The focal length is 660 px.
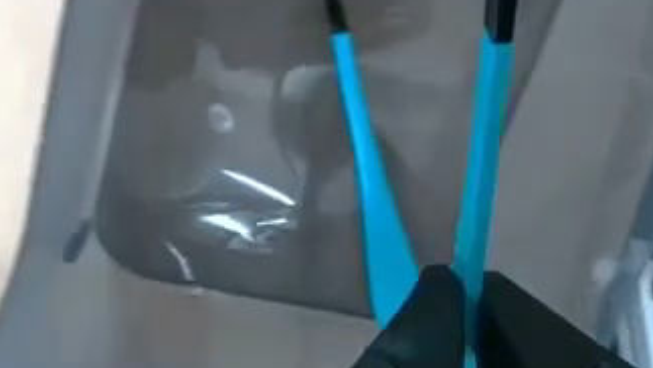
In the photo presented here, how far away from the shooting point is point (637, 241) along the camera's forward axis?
245 mm

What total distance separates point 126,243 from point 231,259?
34mm

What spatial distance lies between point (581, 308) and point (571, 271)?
1.9 cm

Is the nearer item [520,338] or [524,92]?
[520,338]

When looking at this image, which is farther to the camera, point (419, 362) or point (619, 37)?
point (619, 37)

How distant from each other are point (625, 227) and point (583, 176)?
0.102 feet

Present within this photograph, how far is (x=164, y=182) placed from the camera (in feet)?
0.708

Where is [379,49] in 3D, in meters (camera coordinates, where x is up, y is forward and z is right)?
(0.042, 0.205, 0.017)

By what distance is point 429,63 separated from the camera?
20.8 cm

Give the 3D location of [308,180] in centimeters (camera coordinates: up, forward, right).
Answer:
(0.1, 22.0, -0.5)

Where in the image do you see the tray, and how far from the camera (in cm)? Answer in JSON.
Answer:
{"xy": [160, 116], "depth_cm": 20.7}

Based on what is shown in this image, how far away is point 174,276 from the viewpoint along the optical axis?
22.9 centimetres

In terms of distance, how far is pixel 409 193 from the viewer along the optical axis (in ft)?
0.739

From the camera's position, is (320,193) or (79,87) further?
(320,193)

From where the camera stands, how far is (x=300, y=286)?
236 mm

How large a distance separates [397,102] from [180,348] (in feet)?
0.384

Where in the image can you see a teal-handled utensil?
(488, 116)

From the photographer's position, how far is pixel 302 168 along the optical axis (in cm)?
21.8

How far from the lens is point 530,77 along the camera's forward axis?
213 millimetres
